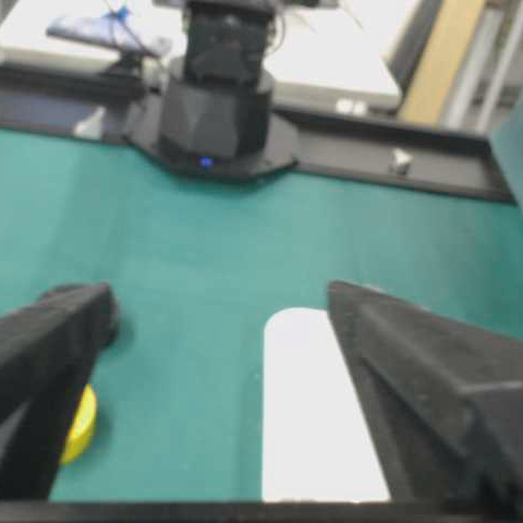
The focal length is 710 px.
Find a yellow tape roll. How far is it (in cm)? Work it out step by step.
Position in the image: (83, 429)
Edges: (71, 460), (94, 396)
Apparent span = √((94 − 71)² + (460 − 396)²) = 68 px
Physical span ≈ 4.2 cm
Distance from the camera = focal length × physical span / apparent span = 710 × 4.2 / 68 = 43.9 cm
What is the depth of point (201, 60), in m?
0.72
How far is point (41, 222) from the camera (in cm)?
65.4
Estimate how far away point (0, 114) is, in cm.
81.8
